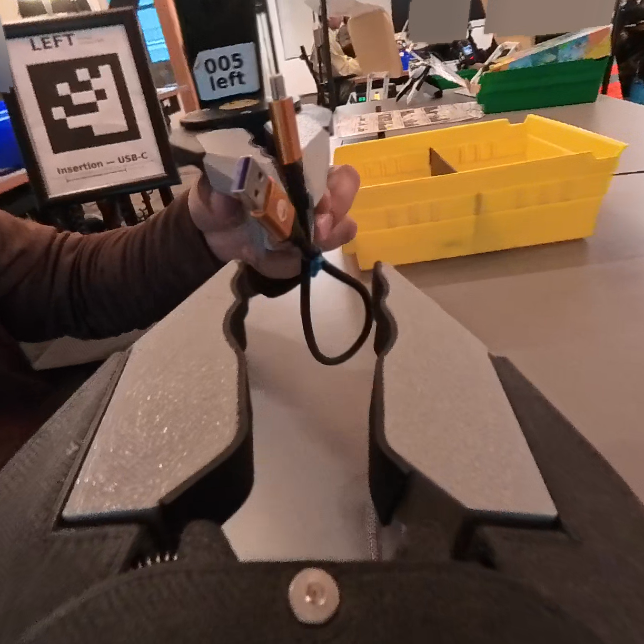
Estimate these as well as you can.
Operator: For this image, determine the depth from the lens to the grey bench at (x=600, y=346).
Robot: 34.2 cm
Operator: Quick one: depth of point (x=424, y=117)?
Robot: 121.2 cm
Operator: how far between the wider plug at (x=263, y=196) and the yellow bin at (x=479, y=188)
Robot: 36.8 cm
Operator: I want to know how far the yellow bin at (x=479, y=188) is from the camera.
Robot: 43.6 cm
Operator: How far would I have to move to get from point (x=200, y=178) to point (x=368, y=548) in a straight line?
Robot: 22.5 cm
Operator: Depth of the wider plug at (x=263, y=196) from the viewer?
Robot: 13.1 cm
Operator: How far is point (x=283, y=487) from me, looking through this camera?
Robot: 27.5 cm
